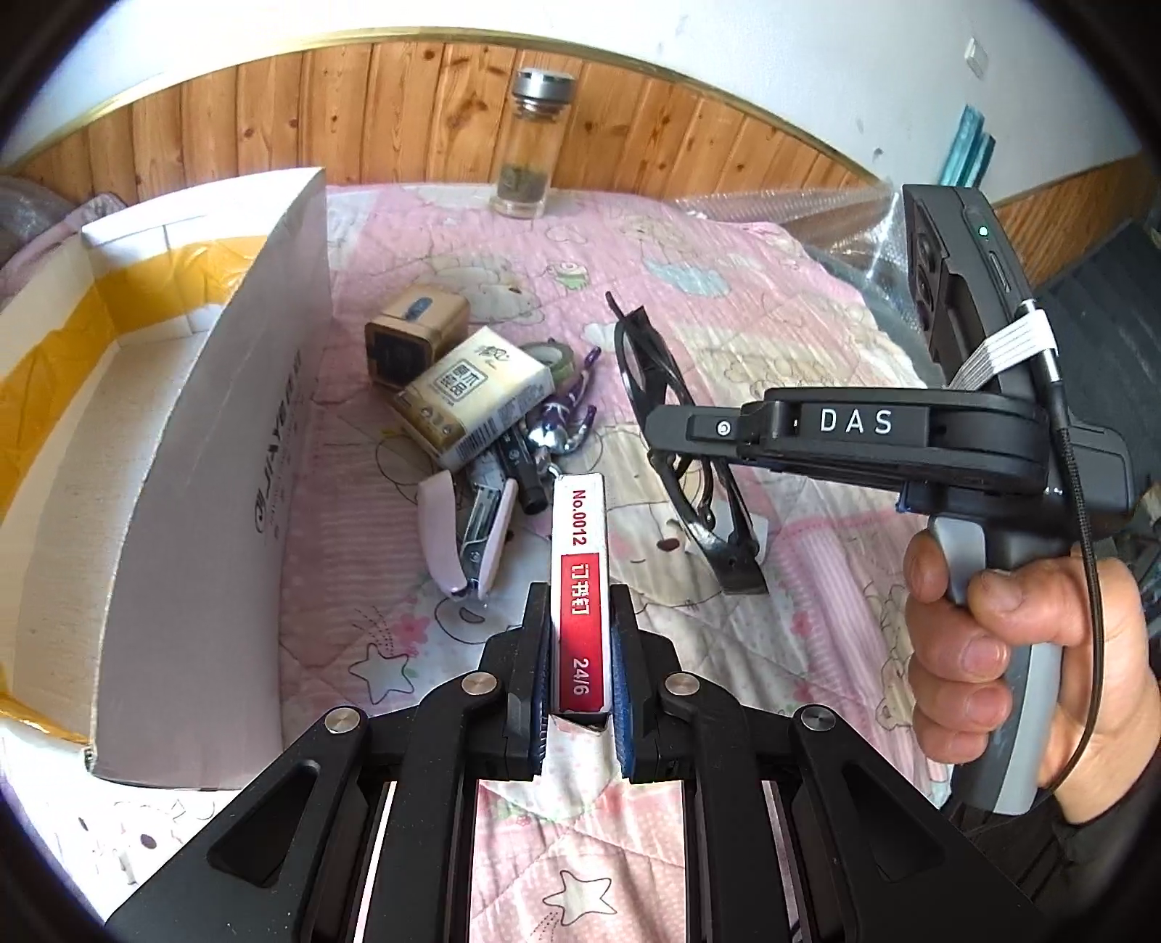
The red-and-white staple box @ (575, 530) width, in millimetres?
14
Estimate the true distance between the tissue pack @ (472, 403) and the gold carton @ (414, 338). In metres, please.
0.055
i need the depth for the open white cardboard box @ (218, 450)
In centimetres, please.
11.5
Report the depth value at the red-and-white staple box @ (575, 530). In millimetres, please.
117
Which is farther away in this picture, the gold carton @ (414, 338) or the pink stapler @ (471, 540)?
gold carton
